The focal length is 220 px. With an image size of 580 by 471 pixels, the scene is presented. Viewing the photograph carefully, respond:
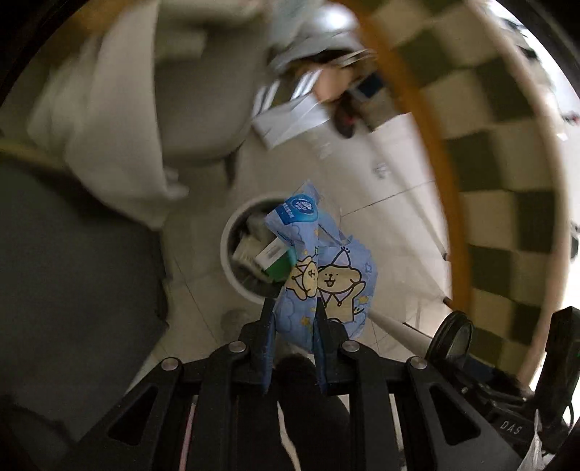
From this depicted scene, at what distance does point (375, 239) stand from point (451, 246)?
580 millimetres

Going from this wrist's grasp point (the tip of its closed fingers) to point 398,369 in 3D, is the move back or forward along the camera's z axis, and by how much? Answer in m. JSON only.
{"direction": "back", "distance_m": 0.063}

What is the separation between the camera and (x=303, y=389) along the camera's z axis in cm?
51.5

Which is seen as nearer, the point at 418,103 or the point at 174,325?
the point at 418,103

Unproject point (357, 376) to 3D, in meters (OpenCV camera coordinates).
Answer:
(0.022, 0.044, 0.062)

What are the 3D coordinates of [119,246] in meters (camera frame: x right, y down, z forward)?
(-0.372, 0.003, 0.372)

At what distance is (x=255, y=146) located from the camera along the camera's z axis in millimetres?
701

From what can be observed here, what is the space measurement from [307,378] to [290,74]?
1.014 metres

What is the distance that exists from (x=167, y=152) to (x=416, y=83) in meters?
0.360

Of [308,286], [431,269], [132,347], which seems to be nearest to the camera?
[308,286]

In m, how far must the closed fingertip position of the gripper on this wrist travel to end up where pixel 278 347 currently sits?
0.678

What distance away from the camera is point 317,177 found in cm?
76.7

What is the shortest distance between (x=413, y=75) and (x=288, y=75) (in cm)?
61.4

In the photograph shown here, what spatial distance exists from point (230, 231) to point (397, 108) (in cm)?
68.2

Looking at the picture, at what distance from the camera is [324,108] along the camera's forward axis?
751mm

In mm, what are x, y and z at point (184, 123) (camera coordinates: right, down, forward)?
(-155, -175, 257)

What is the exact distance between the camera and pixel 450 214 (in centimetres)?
26.1

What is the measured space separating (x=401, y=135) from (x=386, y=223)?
0.443 m

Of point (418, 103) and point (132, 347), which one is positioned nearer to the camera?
point (418, 103)

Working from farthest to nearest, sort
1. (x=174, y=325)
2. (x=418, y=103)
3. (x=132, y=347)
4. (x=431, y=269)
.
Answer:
(x=431, y=269) > (x=174, y=325) > (x=132, y=347) > (x=418, y=103)

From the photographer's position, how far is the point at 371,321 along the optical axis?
882 millimetres

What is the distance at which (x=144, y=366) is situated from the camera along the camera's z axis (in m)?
0.484

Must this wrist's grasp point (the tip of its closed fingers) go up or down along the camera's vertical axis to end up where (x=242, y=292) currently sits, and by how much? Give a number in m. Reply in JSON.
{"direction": "down", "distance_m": 0.069}

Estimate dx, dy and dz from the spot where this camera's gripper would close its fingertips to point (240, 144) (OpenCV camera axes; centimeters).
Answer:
(-8.0, -18.9, 18.1)

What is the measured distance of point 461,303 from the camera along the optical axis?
0.286 metres

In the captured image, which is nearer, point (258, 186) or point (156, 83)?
point (156, 83)

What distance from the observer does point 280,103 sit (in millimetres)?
691
